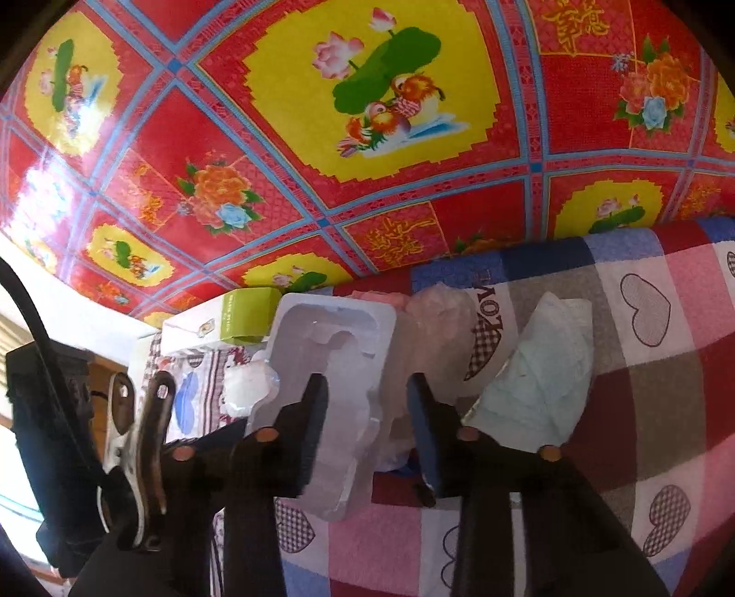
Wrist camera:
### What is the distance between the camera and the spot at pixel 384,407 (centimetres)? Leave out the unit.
12.8

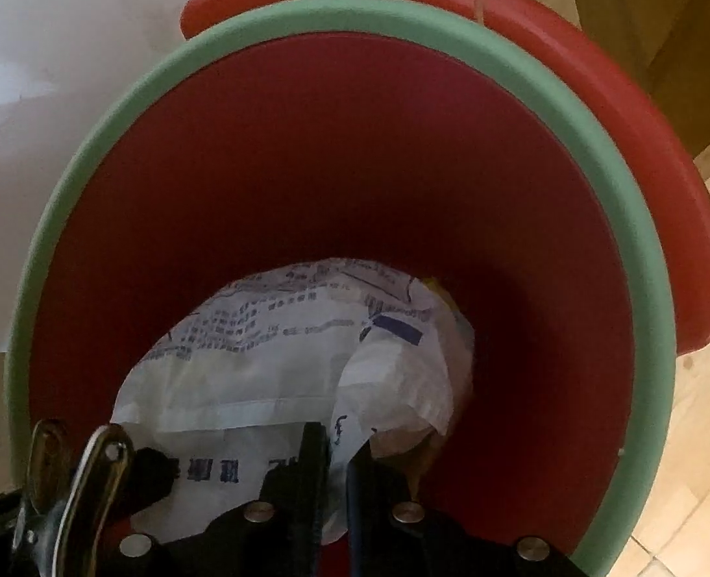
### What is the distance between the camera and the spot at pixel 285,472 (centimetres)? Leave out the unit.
9.4

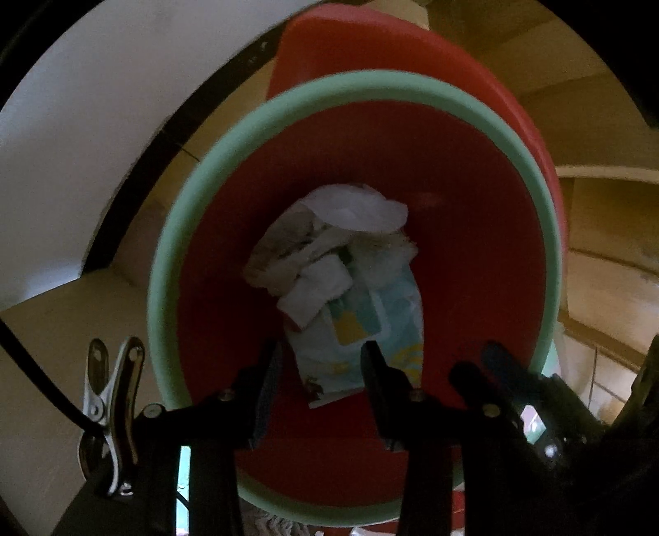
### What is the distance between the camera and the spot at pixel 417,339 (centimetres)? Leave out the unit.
21.3

